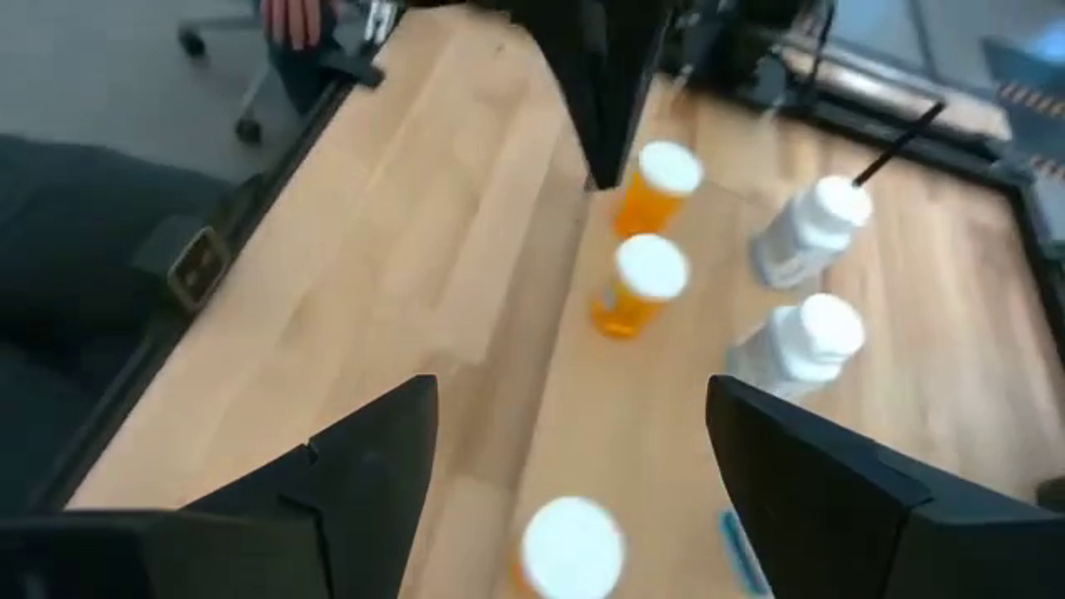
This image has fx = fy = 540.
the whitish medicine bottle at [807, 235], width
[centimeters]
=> I'd put it at 4.9 centimeters.
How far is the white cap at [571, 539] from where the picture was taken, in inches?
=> Roughly 9.2 inches.
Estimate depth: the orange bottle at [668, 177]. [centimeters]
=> Around 37.1 centimeters.
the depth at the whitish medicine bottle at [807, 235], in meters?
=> Roughly 0.382 meters.
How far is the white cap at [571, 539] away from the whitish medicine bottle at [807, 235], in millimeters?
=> 280 millimeters
